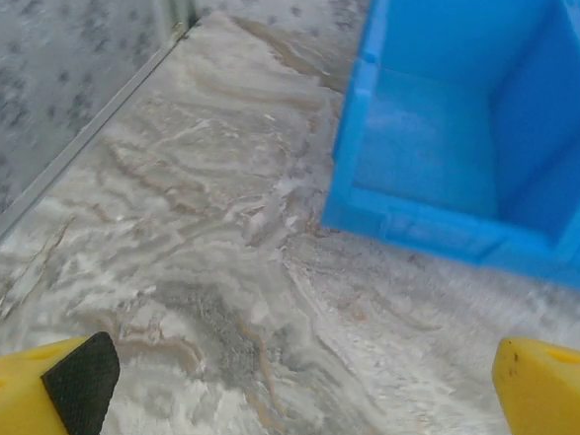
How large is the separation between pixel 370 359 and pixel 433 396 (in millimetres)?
42

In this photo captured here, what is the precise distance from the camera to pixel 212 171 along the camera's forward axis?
0.31 metres

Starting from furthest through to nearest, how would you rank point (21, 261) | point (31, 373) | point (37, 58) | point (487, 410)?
point (37, 58), point (21, 261), point (487, 410), point (31, 373)

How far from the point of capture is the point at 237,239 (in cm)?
28.1

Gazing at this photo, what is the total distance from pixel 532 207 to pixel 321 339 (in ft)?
0.56

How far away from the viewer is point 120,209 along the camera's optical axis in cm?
28.8

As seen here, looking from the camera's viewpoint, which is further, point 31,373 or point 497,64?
point 497,64

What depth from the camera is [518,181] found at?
0.960ft

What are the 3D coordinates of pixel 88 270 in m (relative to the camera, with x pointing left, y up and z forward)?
(0.135, -0.036, 0.260)

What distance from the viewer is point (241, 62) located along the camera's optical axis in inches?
15.57

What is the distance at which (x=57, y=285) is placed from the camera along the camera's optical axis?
9.94 inches

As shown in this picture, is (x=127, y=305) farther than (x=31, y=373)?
Yes

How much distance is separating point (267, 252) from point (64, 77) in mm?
249

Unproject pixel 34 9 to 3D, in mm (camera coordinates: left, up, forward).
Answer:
(197, 161, 297)

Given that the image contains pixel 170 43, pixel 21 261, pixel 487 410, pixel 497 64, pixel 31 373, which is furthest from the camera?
pixel 170 43

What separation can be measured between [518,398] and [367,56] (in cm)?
19.9

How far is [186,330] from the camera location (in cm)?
24.3

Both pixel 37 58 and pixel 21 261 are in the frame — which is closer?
pixel 21 261

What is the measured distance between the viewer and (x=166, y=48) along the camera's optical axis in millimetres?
451

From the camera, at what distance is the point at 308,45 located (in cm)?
42.2

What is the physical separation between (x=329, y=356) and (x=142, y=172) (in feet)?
0.65

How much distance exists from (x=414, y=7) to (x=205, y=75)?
20.6 cm

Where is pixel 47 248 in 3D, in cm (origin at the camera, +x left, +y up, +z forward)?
(16.6, -2.1, 26.6)
